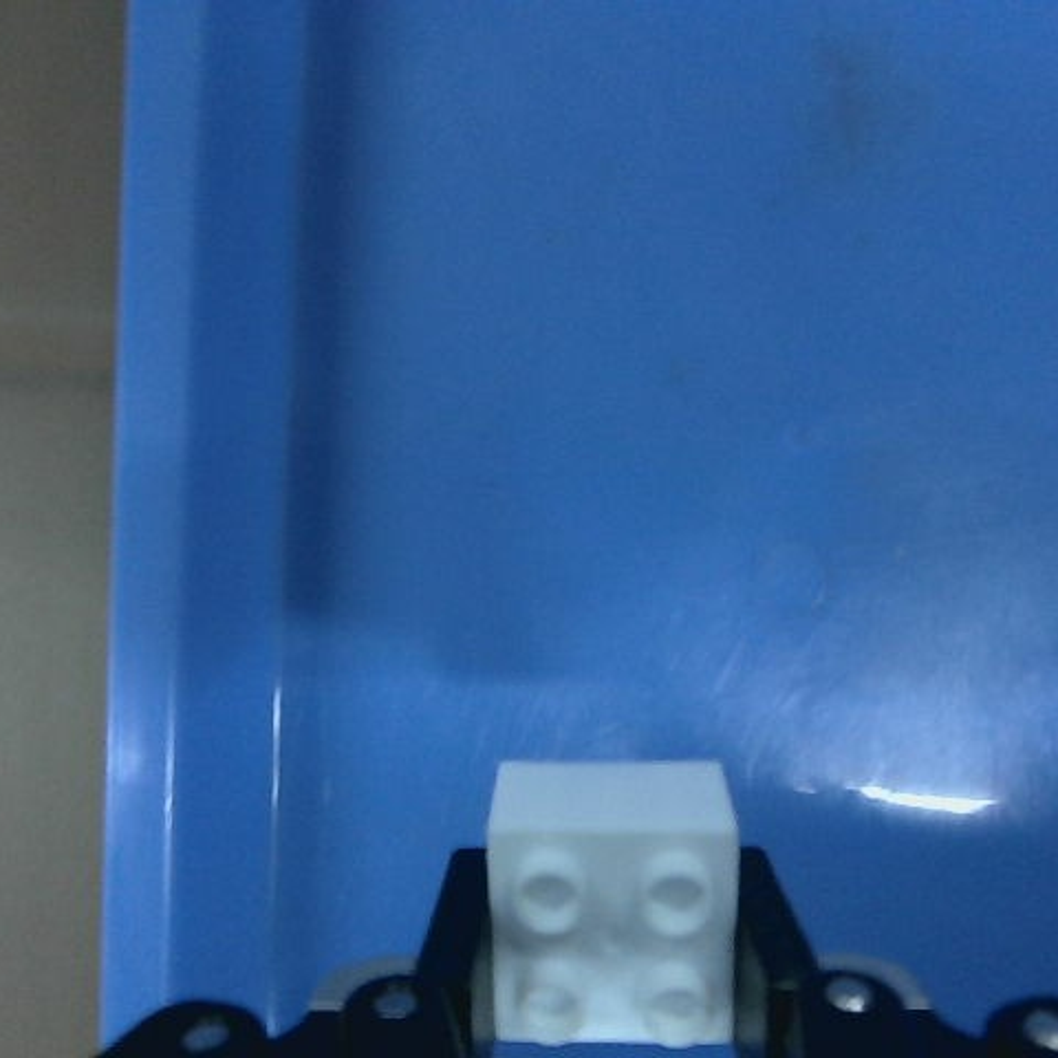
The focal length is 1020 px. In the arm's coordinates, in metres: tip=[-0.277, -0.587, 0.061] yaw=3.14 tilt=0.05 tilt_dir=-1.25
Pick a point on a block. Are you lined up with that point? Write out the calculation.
Block: at (613, 858)
Going straight down, the gripper lands at: (614, 899)
Offset right in the picture: about -0.001 m
Offset up in the picture: about 0.019 m
Picture right, in the arm's axes = (cos(yaw), sin(yaw)) = (cos(3.14), sin(3.14)) = (-1.000, 0.002)
Picture up, in the arm's axes = (-sin(yaw), cos(yaw)) = (-0.002, -1.000)
Move = offset right * picture right + offset up * picture up = -0.001 * (-1.000, 0.002) + 0.019 * (-0.002, -1.000) = (0.001, -0.019) m
New position = tip + move = (-0.277, -0.587) + (0.001, -0.019) = (-0.276, -0.606) m
Length of the move = sqrt(0.001^2 + (-0.019)^2) = 0.019 m
Lined up (within 0.02 m)? 0.019 < 0.02, so yes
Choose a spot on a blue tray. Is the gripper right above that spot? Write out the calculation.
Blue tray: at (624, 380)
Going straight down, the gripper lands at: (614, 899)
Offset right in the picture: about 0.007 m
Offset up in the picture: about 0.086 m
Picture right, in the arm's axes = (cos(yaw), sin(yaw)) = (cos(3.14), sin(3.14)) = (-1.000, 0.002)
Picture up, in the arm's axes = (-sin(yaw), cos(yaw)) = (-0.002, -1.000)
Move = offset right * picture right + offset up * picture up = 0.007 * (-1.000, 0.002) + 0.086 * (-0.002, -1.000) = (-0.007, -0.086) m
New position = tip + move = (-0.277, -0.587) + (-0.007, -0.086) = (-0.284, -0.673) m
Length of the move = sqrt((-0.007)^2 + (-0.086)^2) = 0.086 m
Lined up (within 0.02 m)? 0.086 >= 0.02, so no
